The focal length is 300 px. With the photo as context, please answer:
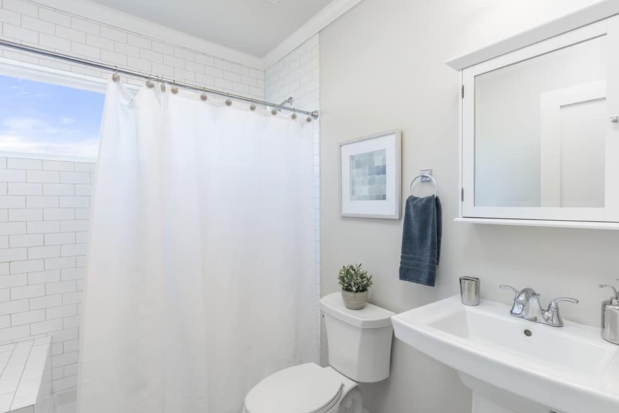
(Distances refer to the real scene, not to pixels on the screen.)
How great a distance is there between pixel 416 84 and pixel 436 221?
2.39 ft

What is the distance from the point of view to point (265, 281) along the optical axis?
2.04 meters

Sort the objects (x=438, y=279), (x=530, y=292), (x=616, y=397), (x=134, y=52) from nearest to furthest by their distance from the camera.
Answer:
1. (x=616, y=397)
2. (x=530, y=292)
3. (x=438, y=279)
4. (x=134, y=52)

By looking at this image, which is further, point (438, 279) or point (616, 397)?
point (438, 279)

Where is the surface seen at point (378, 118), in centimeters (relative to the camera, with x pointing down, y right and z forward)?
(-52, 41, 179)

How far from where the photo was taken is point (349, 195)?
6.46ft

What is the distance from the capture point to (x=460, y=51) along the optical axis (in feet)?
4.57

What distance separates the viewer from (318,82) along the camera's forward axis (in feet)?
7.34

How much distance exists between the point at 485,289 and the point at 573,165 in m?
0.60

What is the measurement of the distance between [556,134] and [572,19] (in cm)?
36

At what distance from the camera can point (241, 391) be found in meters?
1.91

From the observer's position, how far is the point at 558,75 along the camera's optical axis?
41.3 inches

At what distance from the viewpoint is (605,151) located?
0.93 meters

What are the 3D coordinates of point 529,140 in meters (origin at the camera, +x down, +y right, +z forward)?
(-0.25, 0.83, 1.13)

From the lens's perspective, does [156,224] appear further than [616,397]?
Yes

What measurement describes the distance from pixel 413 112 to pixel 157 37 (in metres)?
2.03

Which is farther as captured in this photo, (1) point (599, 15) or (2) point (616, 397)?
(1) point (599, 15)

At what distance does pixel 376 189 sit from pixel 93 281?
1.55 metres

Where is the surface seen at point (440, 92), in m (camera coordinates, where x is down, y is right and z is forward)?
(-0.55, 0.64, 1.46)

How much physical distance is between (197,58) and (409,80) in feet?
5.94

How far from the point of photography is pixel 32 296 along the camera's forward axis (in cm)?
192

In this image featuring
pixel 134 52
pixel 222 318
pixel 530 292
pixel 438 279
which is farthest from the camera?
pixel 134 52

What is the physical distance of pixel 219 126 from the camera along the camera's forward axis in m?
1.85
